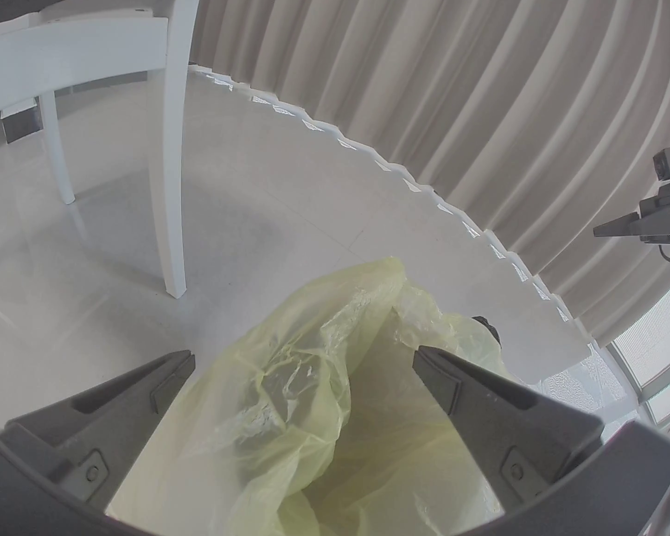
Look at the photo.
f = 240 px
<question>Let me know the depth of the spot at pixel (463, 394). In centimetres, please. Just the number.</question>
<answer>6.8</answer>
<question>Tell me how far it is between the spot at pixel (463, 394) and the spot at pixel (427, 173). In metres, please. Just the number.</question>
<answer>1.198</answer>
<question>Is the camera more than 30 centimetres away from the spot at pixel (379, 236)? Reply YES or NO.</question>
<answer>YES</answer>
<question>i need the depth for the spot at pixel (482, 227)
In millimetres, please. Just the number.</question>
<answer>1109</answer>
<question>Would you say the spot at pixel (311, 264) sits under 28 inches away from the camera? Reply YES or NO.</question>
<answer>YES</answer>
